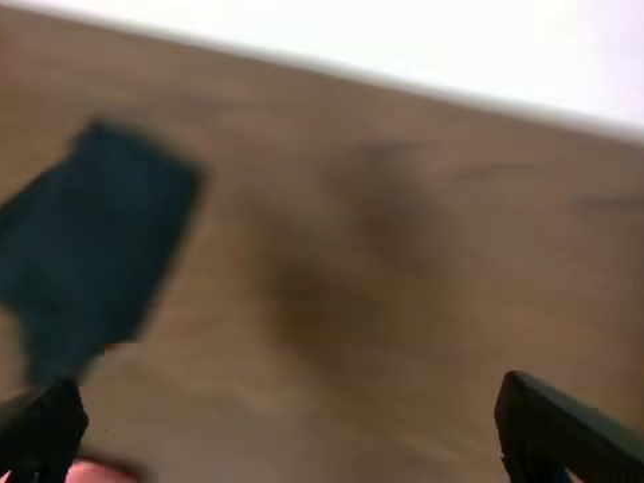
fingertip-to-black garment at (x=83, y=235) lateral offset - left: 0.150 m
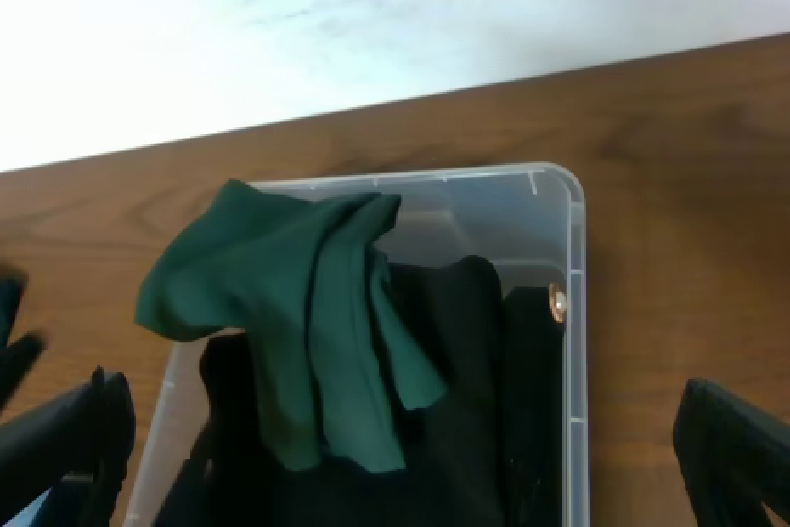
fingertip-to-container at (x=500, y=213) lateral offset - right: 0.068 m
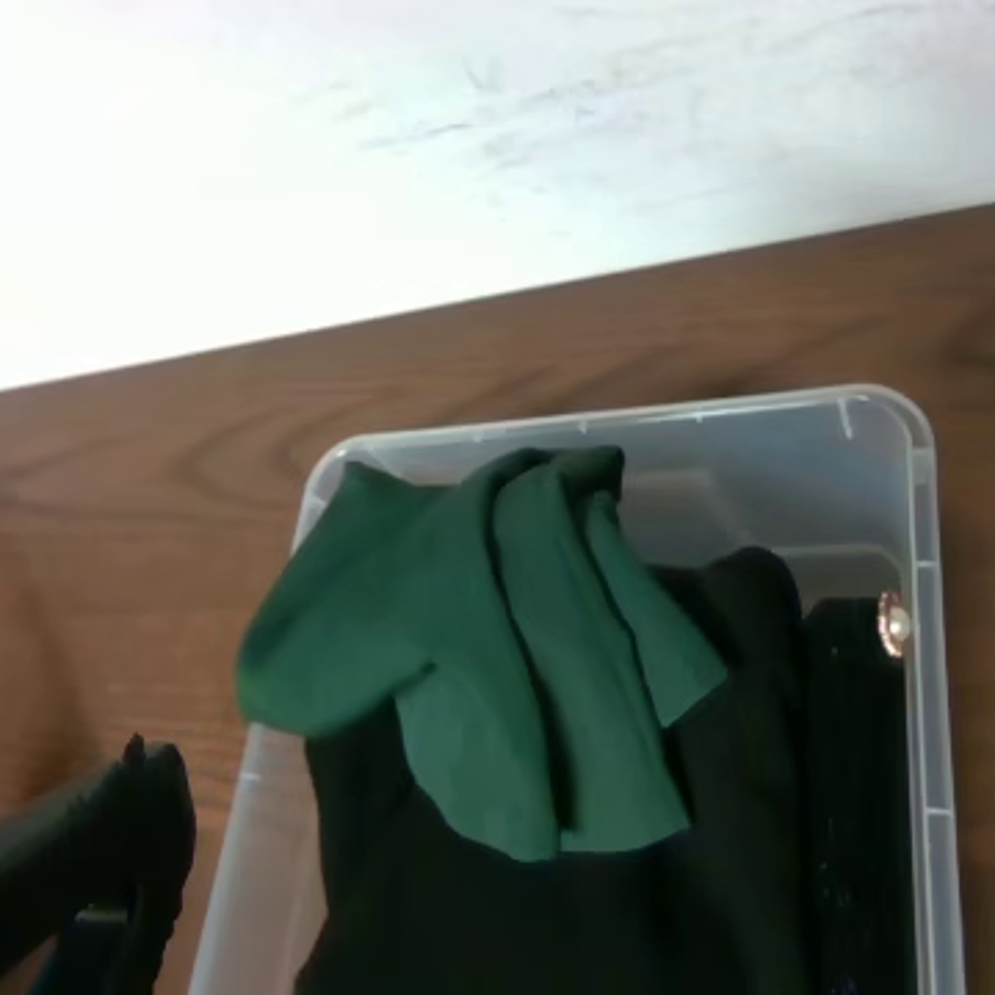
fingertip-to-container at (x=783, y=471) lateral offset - right: 0.067 m
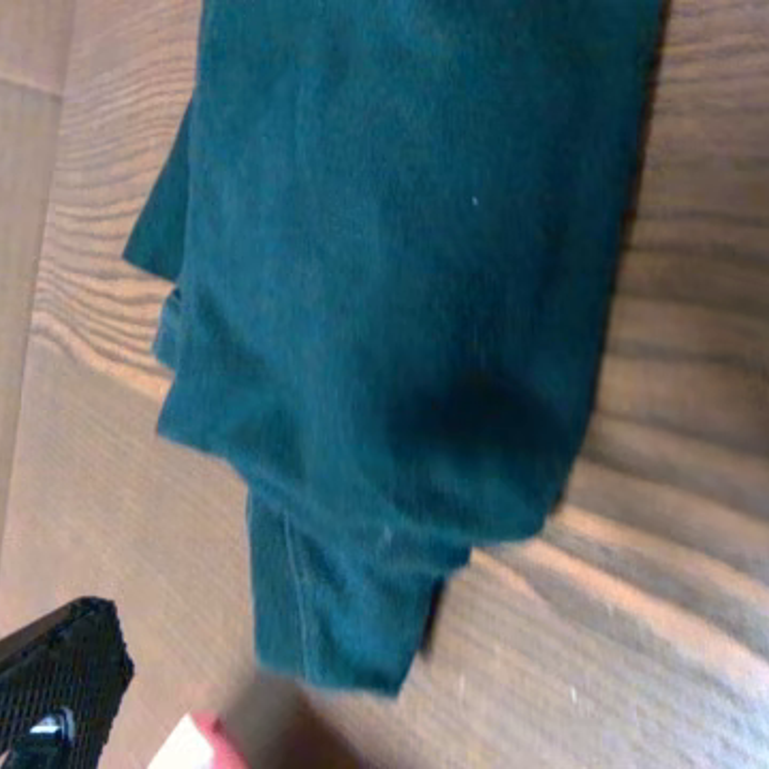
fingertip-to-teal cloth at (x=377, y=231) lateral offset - left: 0.011 m
